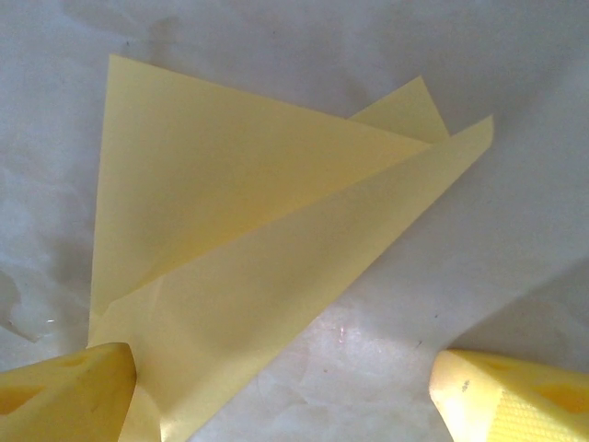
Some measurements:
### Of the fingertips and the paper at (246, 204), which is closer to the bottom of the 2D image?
The fingertips.

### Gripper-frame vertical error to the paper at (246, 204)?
Up: 3.9 centimetres.

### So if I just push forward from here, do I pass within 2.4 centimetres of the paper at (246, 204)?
Nope.

